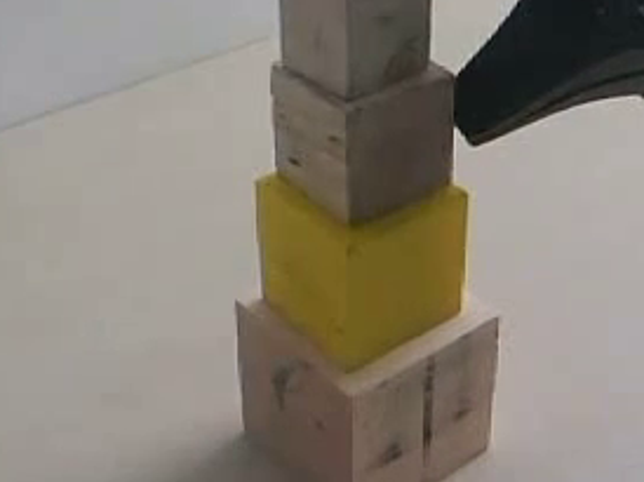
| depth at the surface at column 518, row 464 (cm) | 51.0 |
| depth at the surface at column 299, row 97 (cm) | 41.9 |
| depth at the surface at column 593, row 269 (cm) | 62.3 |
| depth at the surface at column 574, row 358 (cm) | 56.7 |
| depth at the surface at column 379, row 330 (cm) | 44.5 |
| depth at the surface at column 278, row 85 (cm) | 42.8 |
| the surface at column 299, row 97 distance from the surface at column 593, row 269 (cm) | 26.4 |
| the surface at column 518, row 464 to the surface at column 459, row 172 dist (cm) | 23.9 |
